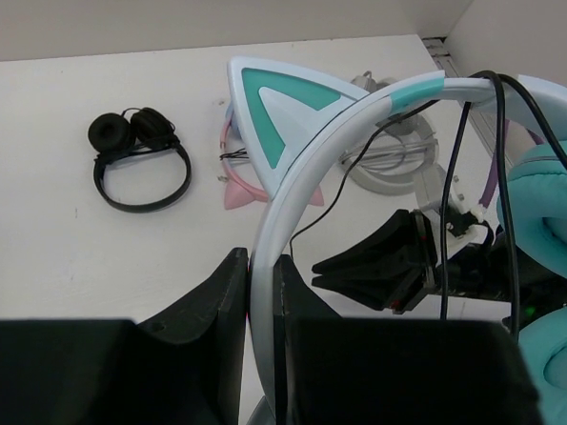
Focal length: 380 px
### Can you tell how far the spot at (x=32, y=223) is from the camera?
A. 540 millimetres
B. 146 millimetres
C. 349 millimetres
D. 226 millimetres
A

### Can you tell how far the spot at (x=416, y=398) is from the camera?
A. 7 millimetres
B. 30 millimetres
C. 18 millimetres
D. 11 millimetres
B

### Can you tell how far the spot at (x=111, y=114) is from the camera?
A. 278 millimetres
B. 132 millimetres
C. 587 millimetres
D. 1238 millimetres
C

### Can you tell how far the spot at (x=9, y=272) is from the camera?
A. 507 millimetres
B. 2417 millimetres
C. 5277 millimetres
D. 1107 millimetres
A

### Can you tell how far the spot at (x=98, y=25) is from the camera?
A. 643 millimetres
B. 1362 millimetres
A

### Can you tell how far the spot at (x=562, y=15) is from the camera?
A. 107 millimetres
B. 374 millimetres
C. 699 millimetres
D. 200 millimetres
C

